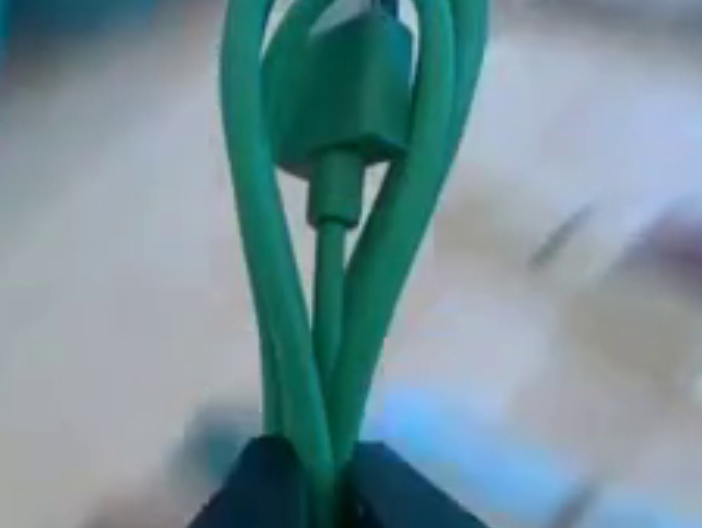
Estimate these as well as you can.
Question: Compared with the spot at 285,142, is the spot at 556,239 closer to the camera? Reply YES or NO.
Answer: NO

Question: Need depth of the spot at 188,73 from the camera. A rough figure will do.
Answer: approx. 48 centimetres

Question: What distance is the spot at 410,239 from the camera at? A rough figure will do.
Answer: approx. 11 centimetres

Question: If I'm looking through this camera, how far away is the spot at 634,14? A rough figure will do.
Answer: approx. 61 centimetres

